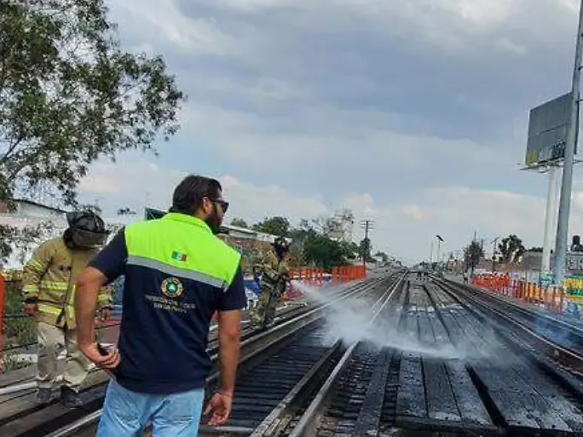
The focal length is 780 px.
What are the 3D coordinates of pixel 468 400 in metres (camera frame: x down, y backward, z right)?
(2.19, -9.05, 2.12)

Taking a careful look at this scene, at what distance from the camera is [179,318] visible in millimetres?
3622

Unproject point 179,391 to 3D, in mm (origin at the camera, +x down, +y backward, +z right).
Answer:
(787, -3639, -483)

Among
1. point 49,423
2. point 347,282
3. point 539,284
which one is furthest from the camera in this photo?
point 347,282

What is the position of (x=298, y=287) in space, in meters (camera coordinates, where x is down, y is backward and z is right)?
(3.22, -36.39, 0.47)

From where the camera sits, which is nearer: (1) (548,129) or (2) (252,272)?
(2) (252,272)

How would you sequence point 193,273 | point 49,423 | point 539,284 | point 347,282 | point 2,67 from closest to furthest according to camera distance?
point 193,273
point 49,423
point 2,67
point 539,284
point 347,282

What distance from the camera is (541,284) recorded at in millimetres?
43700

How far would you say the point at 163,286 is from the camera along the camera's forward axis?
361 cm

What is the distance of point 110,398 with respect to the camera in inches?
144

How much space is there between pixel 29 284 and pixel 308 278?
3294 centimetres

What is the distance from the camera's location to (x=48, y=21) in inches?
619

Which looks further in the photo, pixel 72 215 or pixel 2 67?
pixel 2 67

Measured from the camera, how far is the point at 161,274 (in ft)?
11.9

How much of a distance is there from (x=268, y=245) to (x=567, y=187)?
25549mm

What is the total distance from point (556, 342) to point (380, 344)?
4.63 meters

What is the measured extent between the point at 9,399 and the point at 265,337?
710 cm

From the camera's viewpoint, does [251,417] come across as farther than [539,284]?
No

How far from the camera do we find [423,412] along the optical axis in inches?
317

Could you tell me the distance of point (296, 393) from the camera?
8.58 m

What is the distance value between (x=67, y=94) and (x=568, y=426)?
1205 cm

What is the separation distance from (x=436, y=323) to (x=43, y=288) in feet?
58.7

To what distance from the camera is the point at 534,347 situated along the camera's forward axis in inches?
653
